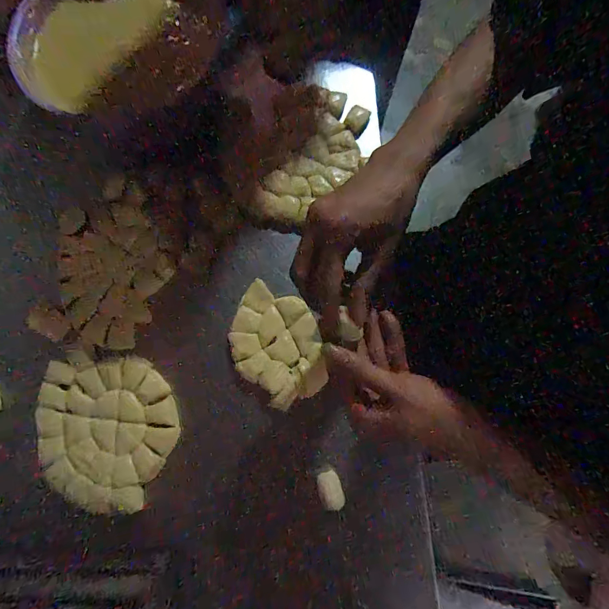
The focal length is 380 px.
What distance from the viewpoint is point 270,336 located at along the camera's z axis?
0.499 metres

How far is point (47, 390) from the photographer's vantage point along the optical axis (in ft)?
1.561

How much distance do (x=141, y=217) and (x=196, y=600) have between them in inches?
17.81

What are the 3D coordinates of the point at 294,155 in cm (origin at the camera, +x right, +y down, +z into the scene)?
(-1.5, -21.6, 54.7)

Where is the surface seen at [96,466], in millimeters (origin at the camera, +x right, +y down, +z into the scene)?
(-256, 199, 460)

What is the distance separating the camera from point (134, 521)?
43.3 centimetres

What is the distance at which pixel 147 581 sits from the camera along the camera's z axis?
0.396 m

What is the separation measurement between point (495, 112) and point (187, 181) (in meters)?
0.385

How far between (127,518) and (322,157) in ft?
1.736

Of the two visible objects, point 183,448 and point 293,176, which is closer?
point 183,448

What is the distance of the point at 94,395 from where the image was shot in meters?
0.481

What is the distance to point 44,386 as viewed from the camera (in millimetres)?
477

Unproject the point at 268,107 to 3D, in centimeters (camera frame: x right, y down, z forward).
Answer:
(-5.2, -27.6, 52.6)

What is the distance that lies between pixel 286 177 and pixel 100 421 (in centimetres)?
41.0

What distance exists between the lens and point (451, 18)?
55.0cm

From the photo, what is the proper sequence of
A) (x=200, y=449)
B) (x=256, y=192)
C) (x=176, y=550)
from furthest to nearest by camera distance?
1. (x=256, y=192)
2. (x=200, y=449)
3. (x=176, y=550)

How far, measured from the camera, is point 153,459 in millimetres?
465

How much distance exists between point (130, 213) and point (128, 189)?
0.032 meters

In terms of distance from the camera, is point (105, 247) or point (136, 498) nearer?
point (136, 498)

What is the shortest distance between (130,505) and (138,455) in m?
0.055

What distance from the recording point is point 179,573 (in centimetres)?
39.8

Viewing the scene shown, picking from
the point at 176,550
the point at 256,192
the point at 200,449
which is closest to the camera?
the point at 176,550
